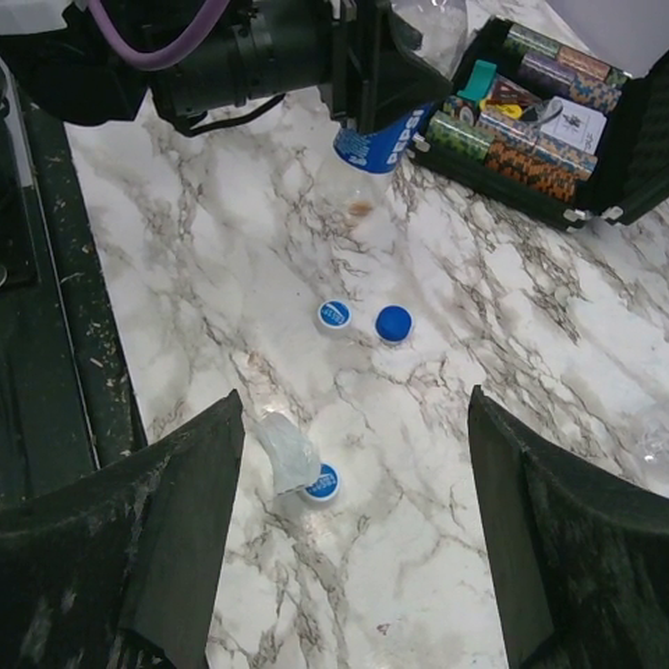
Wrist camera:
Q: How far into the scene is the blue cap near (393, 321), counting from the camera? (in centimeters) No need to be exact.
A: I'd estimate 47 cm.
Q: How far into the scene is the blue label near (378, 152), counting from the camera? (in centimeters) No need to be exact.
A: I'd estimate 44 cm.
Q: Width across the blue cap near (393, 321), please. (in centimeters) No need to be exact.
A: Somewhere near 3 cm.
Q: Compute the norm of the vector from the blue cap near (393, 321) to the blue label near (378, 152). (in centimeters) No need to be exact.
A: Around 14 cm.
